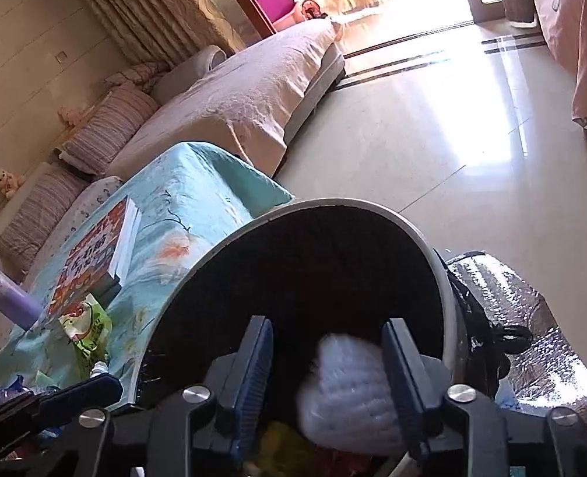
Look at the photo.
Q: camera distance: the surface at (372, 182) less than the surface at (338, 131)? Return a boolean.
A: True
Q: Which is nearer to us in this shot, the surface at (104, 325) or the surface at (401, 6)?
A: The surface at (104, 325).
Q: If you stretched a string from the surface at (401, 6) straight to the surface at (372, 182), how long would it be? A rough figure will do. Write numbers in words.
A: Two hundred twenty-four centimetres.
